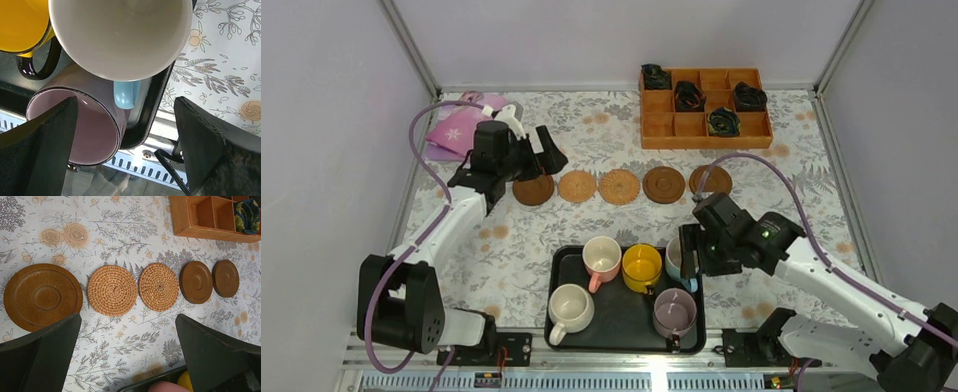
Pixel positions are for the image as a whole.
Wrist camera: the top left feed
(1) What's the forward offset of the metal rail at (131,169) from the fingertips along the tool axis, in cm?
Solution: 3.0 centimetres
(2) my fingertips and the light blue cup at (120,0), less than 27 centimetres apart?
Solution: Yes
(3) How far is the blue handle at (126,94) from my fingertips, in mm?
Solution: 13 millimetres
